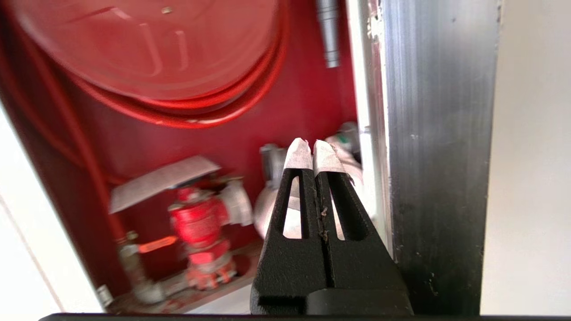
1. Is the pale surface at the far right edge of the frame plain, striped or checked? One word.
Plain
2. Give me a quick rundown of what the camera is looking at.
It's the inside of a red cabinet with a hose reel at the top and a red valve lower down, next to a pale card. A black two-fingered gripper with whitish tips reaches in from the bottom. A grey metal edge runs down the right side, with a plain pale surface beyond it.
3. What depth does the camera see the surface at (214, 150) at (cm)? Answer in JSON.
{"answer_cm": 68}
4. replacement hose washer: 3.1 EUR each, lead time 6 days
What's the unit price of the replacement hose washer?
The replacement hose washer costs 3.1 EUR each.
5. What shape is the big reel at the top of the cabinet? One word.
Round
6. Give me the depth of the inspection card at (163, 181). In cm, please. Answer in JSON.
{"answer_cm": 55}
7. Give the depth of the red valve at (198, 223) relative to the camera. In cm, please. Answer in JSON.
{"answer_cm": 59}
